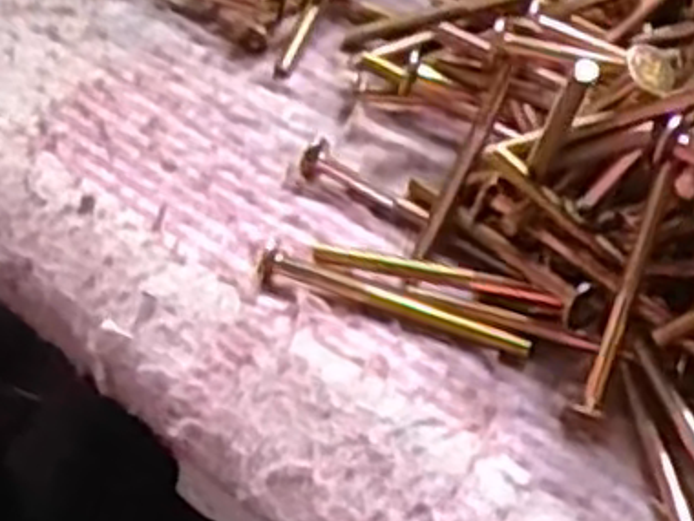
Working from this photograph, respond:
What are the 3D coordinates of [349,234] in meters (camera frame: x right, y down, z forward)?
(0.001, -0.007, 0.317)

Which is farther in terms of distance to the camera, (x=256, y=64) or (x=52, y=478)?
(x=52, y=478)

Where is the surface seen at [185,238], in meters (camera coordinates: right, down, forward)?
(-0.042, -0.006, 0.318)

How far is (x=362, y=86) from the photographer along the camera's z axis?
1.153 feet

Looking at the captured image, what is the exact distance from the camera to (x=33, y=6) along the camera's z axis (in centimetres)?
38.4

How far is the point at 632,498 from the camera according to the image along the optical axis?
0.873 ft

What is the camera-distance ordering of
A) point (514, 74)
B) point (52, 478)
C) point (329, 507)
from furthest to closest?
point (52, 478), point (514, 74), point (329, 507)

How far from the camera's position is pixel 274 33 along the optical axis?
1.203 ft

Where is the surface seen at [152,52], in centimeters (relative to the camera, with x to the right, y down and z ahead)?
(-5.9, -6.3, 37.0)

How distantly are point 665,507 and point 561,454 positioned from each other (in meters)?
0.026

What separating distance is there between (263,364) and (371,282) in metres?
0.036

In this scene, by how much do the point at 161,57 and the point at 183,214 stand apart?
0.217 ft

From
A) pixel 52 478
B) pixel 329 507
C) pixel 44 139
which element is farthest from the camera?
pixel 52 478

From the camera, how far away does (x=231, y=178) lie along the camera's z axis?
1.102 ft

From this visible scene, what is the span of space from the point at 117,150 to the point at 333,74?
0.226 ft

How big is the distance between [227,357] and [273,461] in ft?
0.098

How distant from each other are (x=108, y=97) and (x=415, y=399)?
0.139m

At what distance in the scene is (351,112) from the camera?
13.71 inches

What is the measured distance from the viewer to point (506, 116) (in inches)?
12.49

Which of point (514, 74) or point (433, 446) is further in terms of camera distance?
point (514, 74)

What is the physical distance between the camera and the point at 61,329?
1.034ft

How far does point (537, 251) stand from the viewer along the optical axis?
0.301 metres

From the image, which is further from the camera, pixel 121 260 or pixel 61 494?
pixel 61 494
